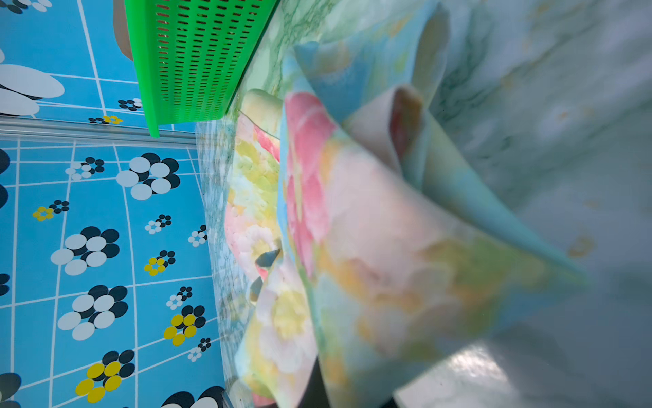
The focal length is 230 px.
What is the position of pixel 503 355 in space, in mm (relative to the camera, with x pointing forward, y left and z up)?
(81, -59, -52)

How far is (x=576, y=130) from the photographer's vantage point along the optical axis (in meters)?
0.064

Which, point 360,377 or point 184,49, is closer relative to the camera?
point 360,377

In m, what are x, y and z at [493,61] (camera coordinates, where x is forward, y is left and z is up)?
(0.078, -0.053, 0.044)

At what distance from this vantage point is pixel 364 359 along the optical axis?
0.059m

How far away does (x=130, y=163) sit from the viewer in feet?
2.226

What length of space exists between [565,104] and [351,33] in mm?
110

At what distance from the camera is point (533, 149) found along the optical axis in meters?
0.071

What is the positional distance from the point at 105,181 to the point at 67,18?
0.390m

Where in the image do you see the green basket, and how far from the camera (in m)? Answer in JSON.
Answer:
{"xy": [197, 60], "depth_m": 0.228}

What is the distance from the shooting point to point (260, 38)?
0.765ft

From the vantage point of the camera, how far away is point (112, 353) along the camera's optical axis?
55.1 cm

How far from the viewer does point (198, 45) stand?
21.1cm

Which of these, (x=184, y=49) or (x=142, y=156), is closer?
(x=184, y=49)

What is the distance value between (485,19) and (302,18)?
140mm

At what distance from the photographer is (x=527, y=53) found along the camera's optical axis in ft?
0.233

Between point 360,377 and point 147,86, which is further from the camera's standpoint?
point 147,86

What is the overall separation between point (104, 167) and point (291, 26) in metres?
0.775
